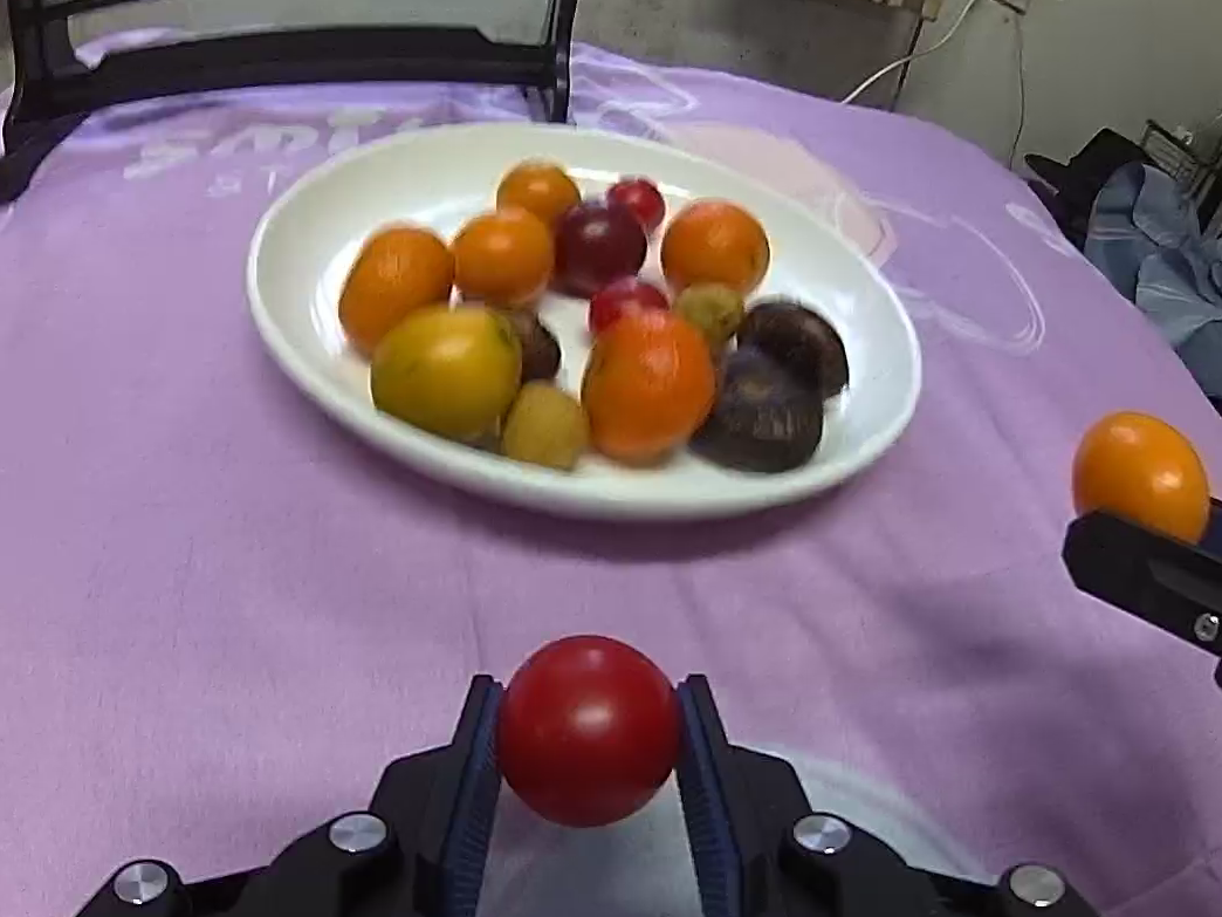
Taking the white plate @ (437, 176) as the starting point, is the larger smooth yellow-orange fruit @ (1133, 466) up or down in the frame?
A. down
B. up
A. down

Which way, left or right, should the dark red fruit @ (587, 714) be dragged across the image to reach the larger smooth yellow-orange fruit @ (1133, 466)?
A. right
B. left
A. right

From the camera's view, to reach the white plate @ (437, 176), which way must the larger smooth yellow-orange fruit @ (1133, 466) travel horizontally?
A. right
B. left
B. left

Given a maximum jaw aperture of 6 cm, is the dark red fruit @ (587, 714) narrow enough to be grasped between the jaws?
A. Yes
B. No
A. Yes

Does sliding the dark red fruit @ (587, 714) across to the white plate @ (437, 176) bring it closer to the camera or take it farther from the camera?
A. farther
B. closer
A. farther

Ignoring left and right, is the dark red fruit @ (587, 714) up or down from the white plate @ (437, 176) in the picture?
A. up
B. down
B. down

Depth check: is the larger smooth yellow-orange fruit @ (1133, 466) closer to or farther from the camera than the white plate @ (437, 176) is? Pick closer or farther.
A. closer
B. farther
A. closer

